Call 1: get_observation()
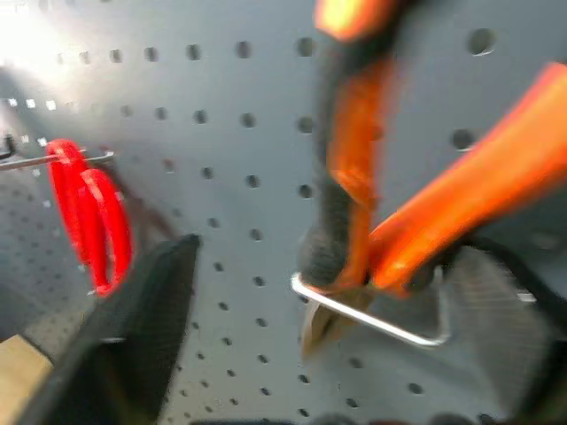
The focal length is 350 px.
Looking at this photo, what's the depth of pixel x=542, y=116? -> 3.1 inches, roughly.
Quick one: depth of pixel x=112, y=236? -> I'd say 6.9 inches.
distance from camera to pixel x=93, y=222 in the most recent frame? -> I'd estimate 7.5 inches.
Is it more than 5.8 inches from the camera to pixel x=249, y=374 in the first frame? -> Yes
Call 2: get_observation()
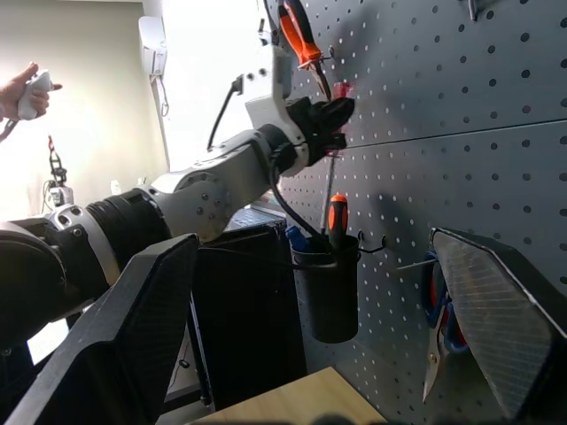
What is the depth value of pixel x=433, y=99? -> The camera is 12.2 inches from pixel x=433, y=99.
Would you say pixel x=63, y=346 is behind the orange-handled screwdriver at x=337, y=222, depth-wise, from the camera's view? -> No
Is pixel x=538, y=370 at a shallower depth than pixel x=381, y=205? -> Yes
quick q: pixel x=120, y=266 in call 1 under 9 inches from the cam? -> Yes
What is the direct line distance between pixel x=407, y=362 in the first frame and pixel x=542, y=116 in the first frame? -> Somewhere around 3.8 inches.
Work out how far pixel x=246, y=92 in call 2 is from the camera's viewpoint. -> Pixel x=246, y=92 in call 2 sits about 13.1 inches away.
